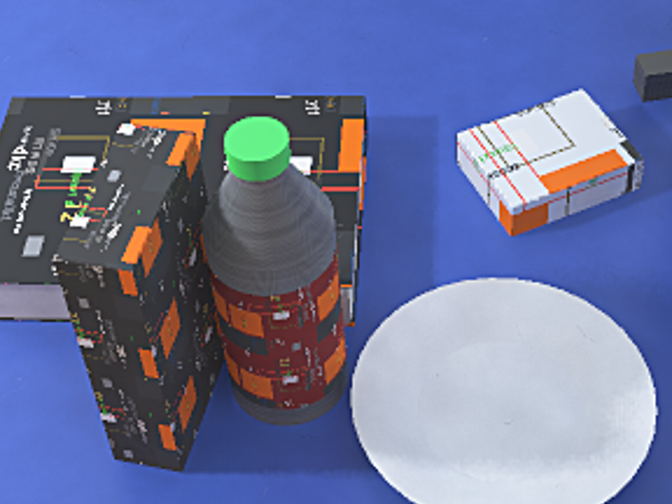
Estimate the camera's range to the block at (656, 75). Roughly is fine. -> 0.88 meters
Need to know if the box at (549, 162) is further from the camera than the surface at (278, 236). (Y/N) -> Y
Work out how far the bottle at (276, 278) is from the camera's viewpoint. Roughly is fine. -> 0.66 meters
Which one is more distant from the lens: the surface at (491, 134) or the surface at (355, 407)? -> the surface at (491, 134)
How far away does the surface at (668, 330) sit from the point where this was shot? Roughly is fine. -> 0.78 meters
